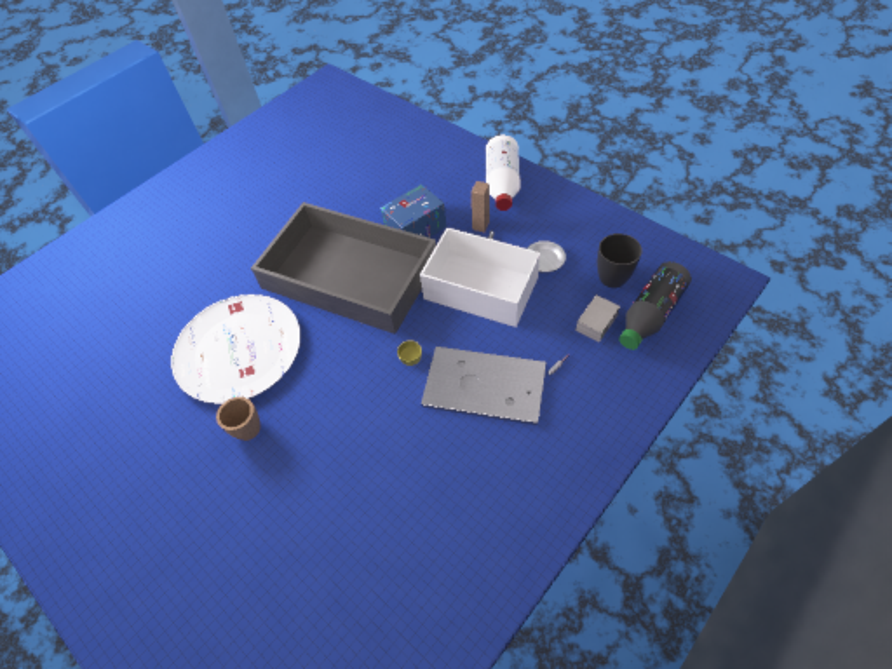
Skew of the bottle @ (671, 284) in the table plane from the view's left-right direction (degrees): 53
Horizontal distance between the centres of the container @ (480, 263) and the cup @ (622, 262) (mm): 220
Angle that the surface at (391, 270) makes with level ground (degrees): 0
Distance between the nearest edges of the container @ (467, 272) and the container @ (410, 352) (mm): 93
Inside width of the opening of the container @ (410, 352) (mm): 36
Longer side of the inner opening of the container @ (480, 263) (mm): 157
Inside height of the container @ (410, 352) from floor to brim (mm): 14
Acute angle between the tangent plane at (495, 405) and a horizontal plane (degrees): 0
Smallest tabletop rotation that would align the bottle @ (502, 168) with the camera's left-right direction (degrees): 88
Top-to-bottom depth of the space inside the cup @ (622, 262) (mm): 67
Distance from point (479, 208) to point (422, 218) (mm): 101
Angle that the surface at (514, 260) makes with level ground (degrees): 90
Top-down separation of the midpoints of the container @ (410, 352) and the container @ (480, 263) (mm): 174
